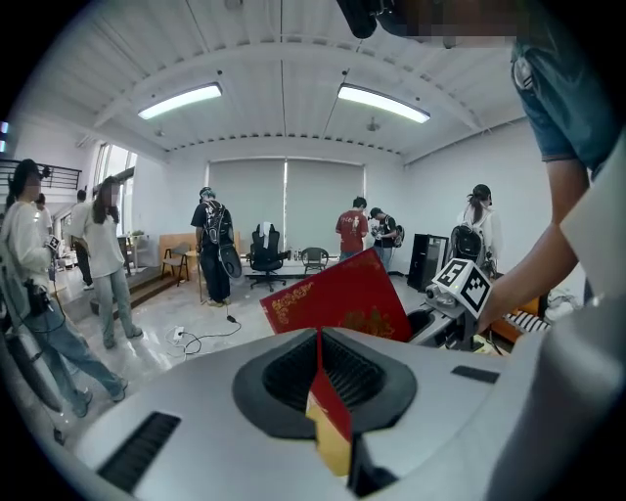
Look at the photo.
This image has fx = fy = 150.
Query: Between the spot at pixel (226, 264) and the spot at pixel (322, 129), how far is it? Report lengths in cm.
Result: Around 265.9 cm.
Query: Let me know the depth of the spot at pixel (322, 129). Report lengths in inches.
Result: 84.6 in.
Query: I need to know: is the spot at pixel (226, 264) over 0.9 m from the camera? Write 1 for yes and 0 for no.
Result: 1
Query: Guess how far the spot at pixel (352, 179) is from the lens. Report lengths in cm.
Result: About 290.4 cm.
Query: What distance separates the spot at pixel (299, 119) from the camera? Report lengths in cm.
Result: Estimated at 187.6 cm.
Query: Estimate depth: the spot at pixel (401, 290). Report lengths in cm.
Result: Roughly 242.5 cm from the viewpoint.
